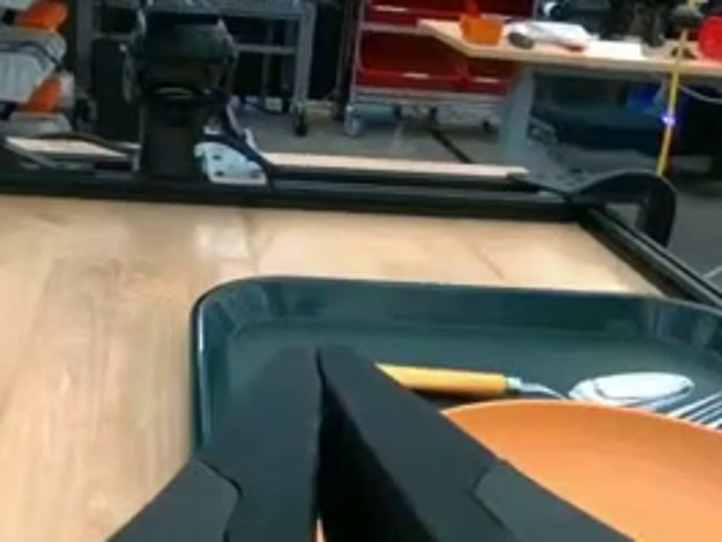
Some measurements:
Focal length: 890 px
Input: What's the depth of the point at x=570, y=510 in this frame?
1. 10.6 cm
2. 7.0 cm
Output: 2
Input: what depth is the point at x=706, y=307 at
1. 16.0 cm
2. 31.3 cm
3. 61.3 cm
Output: 3
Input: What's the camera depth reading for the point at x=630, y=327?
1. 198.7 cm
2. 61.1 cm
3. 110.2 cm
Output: 2
